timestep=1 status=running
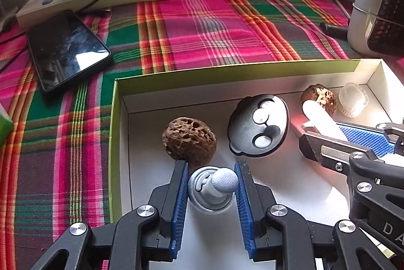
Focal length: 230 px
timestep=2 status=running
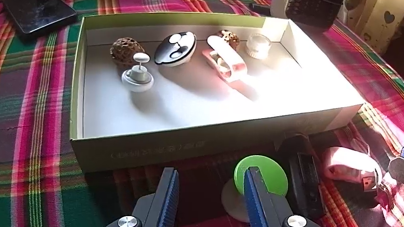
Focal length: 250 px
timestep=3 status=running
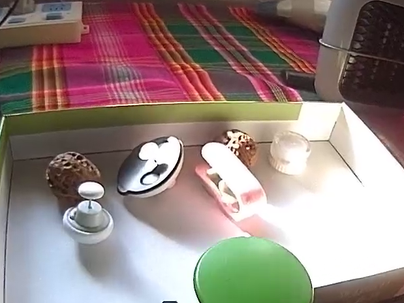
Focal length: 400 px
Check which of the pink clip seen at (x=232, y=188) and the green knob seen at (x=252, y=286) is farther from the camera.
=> pink clip
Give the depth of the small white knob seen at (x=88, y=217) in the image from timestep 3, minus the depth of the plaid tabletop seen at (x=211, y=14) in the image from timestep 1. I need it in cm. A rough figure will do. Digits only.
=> -7
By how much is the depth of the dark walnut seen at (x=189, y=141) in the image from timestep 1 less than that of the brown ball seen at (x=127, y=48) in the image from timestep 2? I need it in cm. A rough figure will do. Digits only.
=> 8
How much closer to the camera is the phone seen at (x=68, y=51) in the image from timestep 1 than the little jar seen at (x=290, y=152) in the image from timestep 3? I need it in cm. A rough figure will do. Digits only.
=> 7
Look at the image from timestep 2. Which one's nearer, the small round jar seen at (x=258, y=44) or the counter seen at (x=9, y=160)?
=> counter
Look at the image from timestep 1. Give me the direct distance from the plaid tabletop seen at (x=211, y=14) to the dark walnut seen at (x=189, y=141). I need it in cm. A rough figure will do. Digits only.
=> 20
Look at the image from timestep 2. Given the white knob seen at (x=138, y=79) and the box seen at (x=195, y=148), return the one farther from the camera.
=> white knob
